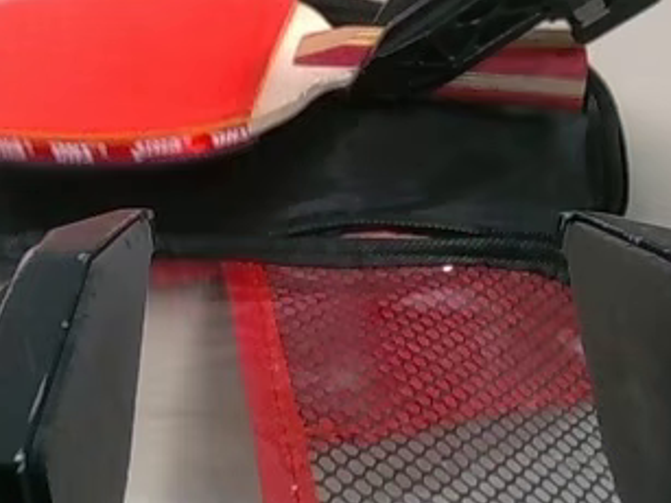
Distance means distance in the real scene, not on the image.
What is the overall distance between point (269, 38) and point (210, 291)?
11.2 centimetres

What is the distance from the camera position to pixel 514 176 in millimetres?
292

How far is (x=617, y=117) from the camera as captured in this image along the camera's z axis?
1.012 feet

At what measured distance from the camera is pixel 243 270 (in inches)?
10.33

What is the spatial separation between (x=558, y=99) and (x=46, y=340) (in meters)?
0.26

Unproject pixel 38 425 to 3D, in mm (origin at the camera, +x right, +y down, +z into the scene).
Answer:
(-21, 12, 62)

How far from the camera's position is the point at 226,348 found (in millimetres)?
249

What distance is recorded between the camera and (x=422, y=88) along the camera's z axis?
303mm

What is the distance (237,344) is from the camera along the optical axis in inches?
9.68

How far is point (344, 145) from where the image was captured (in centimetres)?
30.3

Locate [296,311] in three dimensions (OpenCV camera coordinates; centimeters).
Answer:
(-1.2, 1.7, 25.0)

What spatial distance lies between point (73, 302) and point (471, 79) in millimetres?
254

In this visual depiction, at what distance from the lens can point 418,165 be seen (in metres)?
0.30

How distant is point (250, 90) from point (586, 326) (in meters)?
0.21

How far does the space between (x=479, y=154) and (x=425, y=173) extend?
0.070 feet

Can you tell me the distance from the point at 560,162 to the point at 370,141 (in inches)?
2.58

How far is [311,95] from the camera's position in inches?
11.79

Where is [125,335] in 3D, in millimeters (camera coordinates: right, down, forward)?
(-21, 8, 85)
